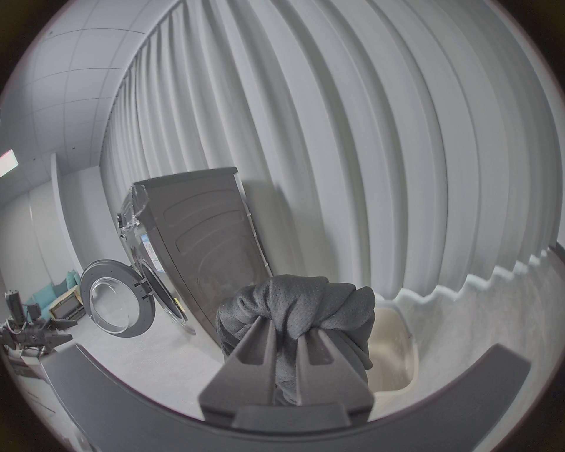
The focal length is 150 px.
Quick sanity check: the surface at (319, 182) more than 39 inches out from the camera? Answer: No
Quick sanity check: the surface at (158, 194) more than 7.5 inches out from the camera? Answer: Yes
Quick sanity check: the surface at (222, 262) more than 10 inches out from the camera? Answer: Yes
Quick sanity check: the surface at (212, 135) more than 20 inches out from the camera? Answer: Yes
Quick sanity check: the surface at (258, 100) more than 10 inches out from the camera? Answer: Yes
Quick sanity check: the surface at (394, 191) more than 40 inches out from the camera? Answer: No
